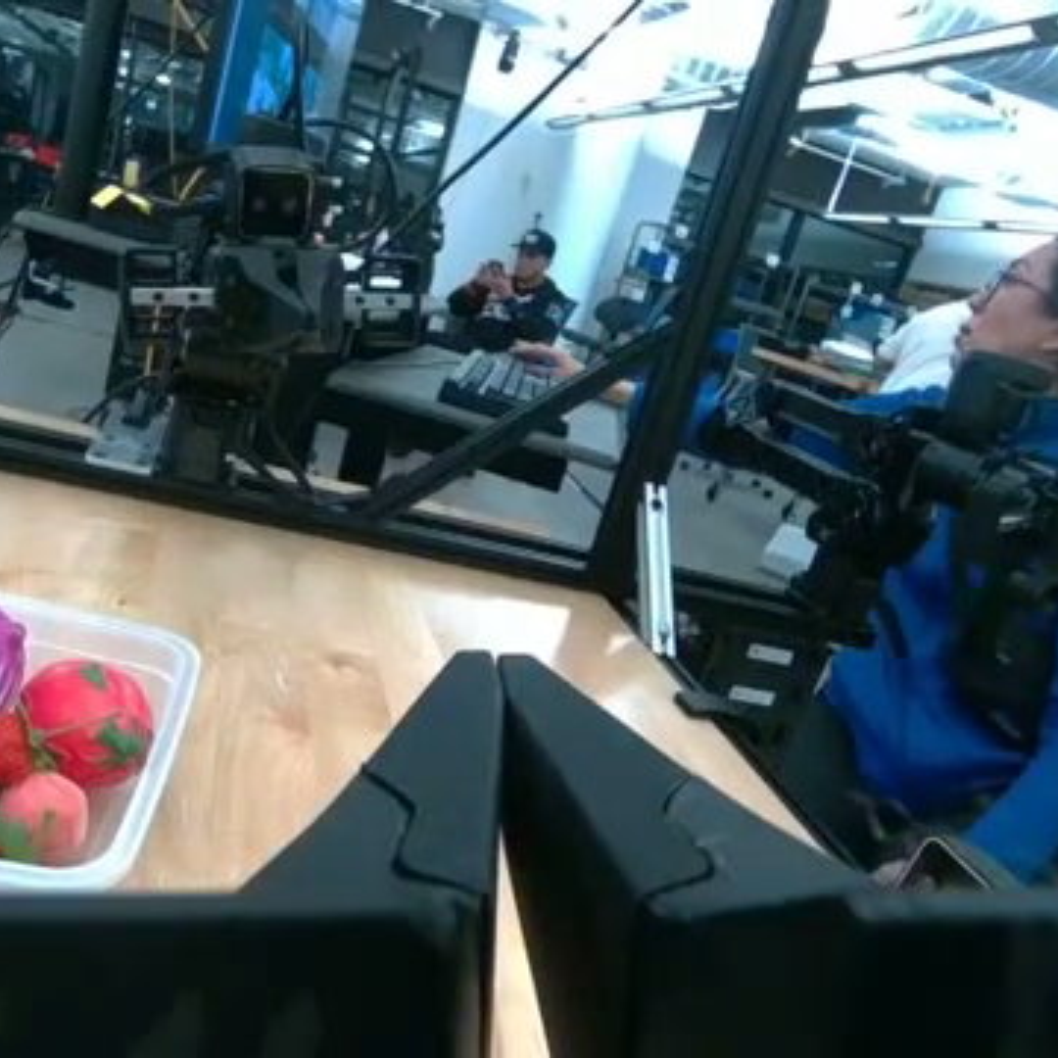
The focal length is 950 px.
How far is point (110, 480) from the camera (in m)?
0.732
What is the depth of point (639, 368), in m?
0.795
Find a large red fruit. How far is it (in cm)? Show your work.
Position in the image: (86, 709)
Opposite edges: (62, 663), (121, 781)
Span in the image = sqrt((121 - 62)^2 + (781 - 663)^2) = 132 px
Real span ≈ 5.1 cm
Distance from the camera = focal length * real span / span in the image = 950 * 5.1 / 132 = 36.7 cm
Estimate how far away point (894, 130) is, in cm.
406.7
